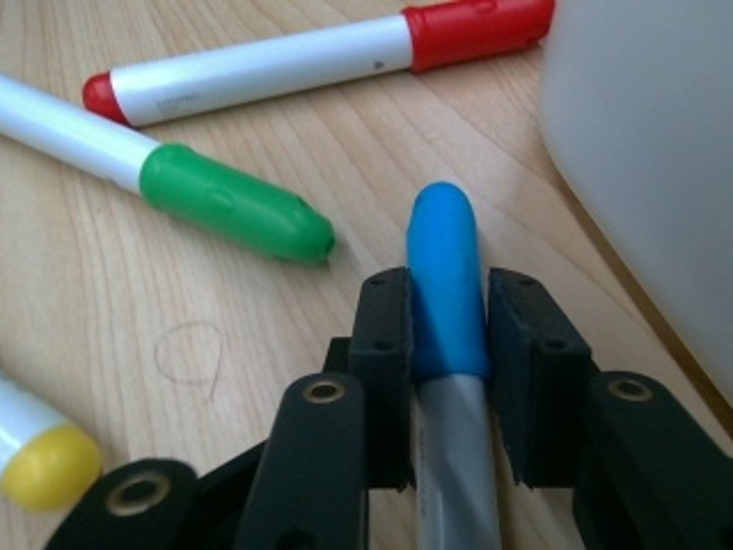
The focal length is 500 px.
The direction the green-capped marker at (x=232, y=205) must move sideways to be horizontally centred in the image is right.
In order to be centred horizontally, the yellow-capped marker at (x=8, y=441) would have to be shifted to the right.
The move from the green-capped marker at (x=232, y=205) to the blue-capped marker at (x=445, y=301) in camera left/right, up/down and forward/back is 4.6 cm right, 2.0 cm down and 2.0 cm back.
depth from camera, the red-capped marker at (x=312, y=58) vs the blue-capped marker at (x=445, y=301): farther
The vertical direction in the picture that takes the red-capped marker at (x=312, y=58) to the green-capped marker at (x=232, y=205) is down.
